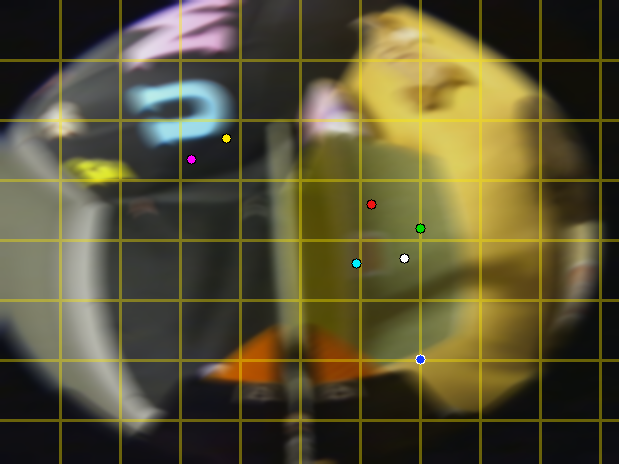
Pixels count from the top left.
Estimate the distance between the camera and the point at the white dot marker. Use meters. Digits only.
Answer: 0.182
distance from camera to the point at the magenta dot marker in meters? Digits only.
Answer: 0.779
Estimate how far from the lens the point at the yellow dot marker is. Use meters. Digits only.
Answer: 0.698
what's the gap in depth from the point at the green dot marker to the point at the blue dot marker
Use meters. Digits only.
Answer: 0.070
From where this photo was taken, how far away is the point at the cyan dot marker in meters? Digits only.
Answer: 0.166
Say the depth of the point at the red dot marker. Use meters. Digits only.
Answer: 0.182
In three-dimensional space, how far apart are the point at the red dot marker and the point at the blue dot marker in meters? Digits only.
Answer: 0.327
